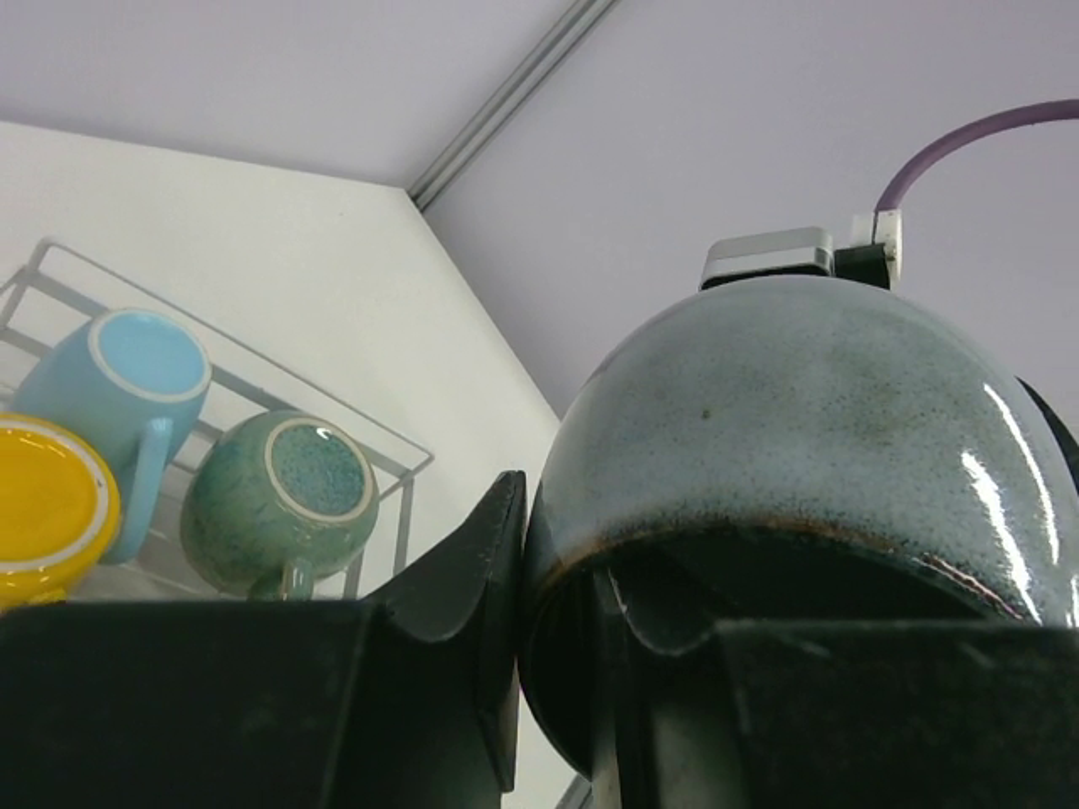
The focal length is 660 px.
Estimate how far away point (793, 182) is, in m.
0.777
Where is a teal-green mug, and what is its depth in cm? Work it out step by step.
Location: (279, 498)
Edge pixels: (194, 473), (365, 542)
Span in pixels = sqrt((365 - 194)^2 + (542 - 473)^2) = 184 px
True span: about 10.2 cm
Distance = focal length * true span / span in pixels = 660 * 10.2 / 184 = 36.6 cm
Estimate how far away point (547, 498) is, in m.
0.107
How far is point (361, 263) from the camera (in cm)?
76.5
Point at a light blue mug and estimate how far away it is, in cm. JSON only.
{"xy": [115, 391], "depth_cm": 30.2}
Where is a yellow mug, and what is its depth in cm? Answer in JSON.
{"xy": [37, 506], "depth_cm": 26.6}
